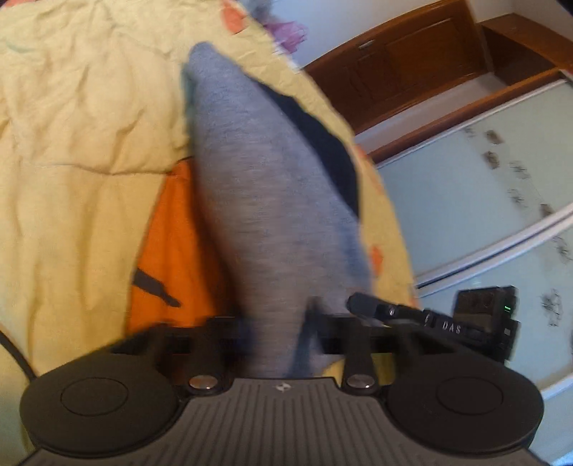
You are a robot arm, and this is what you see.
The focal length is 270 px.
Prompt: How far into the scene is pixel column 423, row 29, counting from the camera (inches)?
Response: Somewhere near 60.2 inches.

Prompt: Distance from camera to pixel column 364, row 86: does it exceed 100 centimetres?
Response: yes

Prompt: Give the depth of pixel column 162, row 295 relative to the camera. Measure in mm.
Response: It's roughly 112 millimetres from the lens.

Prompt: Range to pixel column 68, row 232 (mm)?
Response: It's 86 millimetres away.

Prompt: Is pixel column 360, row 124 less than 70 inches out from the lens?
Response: no

